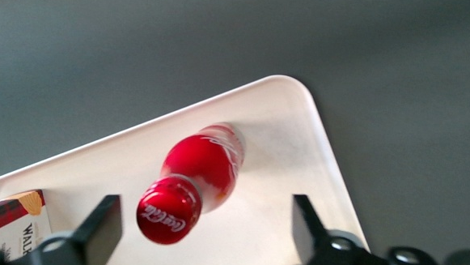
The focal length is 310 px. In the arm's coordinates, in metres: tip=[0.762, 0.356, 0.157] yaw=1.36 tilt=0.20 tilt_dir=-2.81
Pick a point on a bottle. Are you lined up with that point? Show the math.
Bottle: pixel (196, 180)
Spot straight below the gripper: (203, 202)
Offset right in the picture ≈ -0.006 m
Offset up in the picture ≈ 0.008 m
Picture right, in the arm's axes = (cos(yaw), sin(yaw)) = (cos(1.36), sin(1.36)) = (0.209, 0.978)
Picture up, in the arm's axes = (-sin(yaw), cos(yaw)) = (-0.978, 0.209)
Move = offset right × picture right + offset up × picture up = -0.006 × (0.209, 0.978) + 0.008 × (-0.978, 0.209) = (-0.009, -0.004) m
New position = tip + move = (0.762, 0.356) + (-0.009, -0.004) = (0.753, 0.352) m
Distance to move = √((-0.009)² + (-0.004)²) = 0.010 m
Lined up (within 0.02 m)? 0.010 < 0.02, so yes
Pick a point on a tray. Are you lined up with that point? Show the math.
Tray: pixel (284, 144)
Spot straight below the gripper: (203, 202)
Offset right in the picture ≈ 0.053 m
Offset up in the picture ≈ 0.009 m
Picture right, in the arm's axes = (cos(yaw), sin(yaw)) = (cos(1.36), sin(1.36)) = (0.209, 0.978)
Picture up, in the arm's axes = (-sin(yaw), cos(yaw)) = (-0.978, 0.209)
Move = offset right × picture right + offset up × picture up = 0.053 × (0.209, 0.978) + 0.009 × (-0.978, 0.209) = (0.002, 0.054) m
New position = tip + move = (0.762, 0.356) + (0.002, 0.054) = (0.764, 0.410) m
Distance to move = √(0.002² + 0.054²) = 0.054 m
Lined up (within 0.02 m)? 0.054 ≥ 0.02, so no
